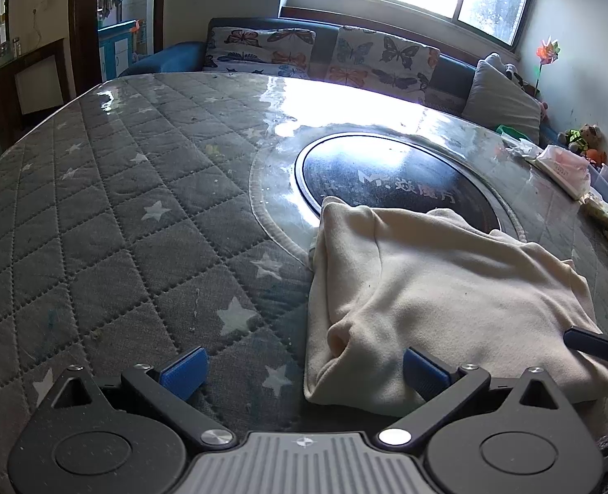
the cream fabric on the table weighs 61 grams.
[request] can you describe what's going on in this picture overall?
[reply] a gripper with blue-tipped fingers is over a table with a grey quilted, star-patterned cover and a shiny round dark panel in it. a cream piece of fabric lies on the table near the gripper. behind it there's a blue sofa with patterned cushions, a window and some soft toys off to the right.
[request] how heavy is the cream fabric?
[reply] the cream fabric weighs 61 grams.
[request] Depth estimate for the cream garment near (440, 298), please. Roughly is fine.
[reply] Close to 18 centimetres.
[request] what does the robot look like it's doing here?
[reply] it seems to be handling or folding a cream piece of cloth on the table.
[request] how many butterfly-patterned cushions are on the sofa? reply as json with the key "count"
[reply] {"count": 2}
